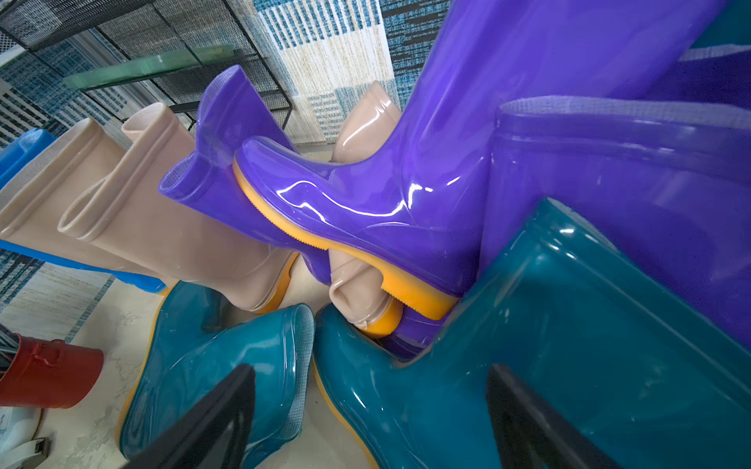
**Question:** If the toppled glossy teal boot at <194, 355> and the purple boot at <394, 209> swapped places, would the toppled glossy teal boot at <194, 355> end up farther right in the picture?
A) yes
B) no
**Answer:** A)

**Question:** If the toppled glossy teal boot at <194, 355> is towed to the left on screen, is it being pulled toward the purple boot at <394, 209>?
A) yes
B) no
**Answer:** B)

